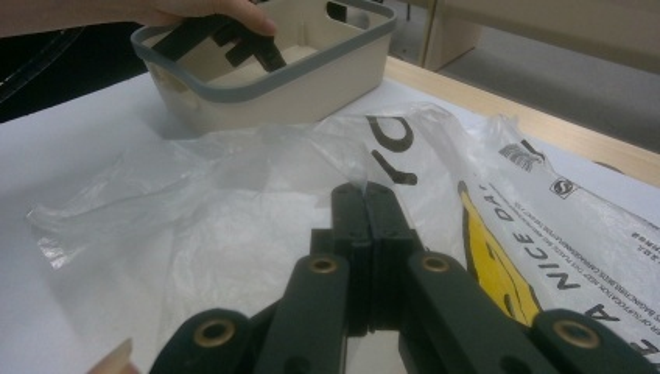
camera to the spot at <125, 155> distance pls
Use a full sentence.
In camera coordinates, the spot at <125, 155> has a depth of 14.2 in.
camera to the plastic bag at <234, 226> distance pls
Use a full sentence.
In camera coordinates, the plastic bag at <234, 226> has a depth of 11.5 in.
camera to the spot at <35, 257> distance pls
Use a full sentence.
In camera coordinates, the spot at <35, 257> has a depth of 10.7 in.
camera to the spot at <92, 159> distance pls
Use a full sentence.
In camera coordinates, the spot at <92, 159> has a depth of 14.0 in.
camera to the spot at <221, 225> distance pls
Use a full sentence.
In camera coordinates, the spot at <221, 225> has a depth of 11.5 in.
